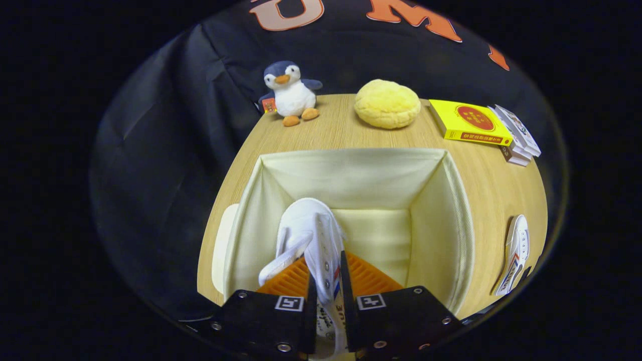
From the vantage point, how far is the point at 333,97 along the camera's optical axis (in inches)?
19.33

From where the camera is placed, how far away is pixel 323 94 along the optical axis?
62.2 cm

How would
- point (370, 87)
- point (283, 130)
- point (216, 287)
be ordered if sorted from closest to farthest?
point (216, 287) < point (370, 87) < point (283, 130)

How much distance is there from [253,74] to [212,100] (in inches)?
9.62

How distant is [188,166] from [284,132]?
557 millimetres

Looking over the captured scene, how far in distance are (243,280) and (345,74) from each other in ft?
2.426

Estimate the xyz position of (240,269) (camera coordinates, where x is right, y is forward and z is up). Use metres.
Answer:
(-0.078, 0.116, -0.085)

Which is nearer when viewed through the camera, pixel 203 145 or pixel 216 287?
pixel 216 287

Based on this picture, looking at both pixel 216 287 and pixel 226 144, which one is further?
pixel 226 144

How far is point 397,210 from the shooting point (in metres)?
0.252

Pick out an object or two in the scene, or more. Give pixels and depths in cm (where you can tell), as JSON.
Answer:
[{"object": "open storage box", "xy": [451, 200], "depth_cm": 12.0}, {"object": "white canvas shoe", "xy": [313, 235]}, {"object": "round yellow bun-shaped cushion", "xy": [387, 104], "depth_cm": 29.8}, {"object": "wooden table", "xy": [341, 130], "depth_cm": 40.5}, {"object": "plush penguin", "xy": [291, 93], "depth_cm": 36.7}, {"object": "glossy yellow book", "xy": [471, 123]}]

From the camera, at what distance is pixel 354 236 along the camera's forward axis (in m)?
0.250

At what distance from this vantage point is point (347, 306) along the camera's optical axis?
0.062m

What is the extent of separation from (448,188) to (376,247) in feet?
0.513

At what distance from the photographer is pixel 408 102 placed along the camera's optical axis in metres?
0.288

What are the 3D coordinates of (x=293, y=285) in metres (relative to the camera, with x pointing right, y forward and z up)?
(-0.021, 0.086, -0.072)

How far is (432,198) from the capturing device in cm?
16.6

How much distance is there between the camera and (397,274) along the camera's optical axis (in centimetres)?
20.5
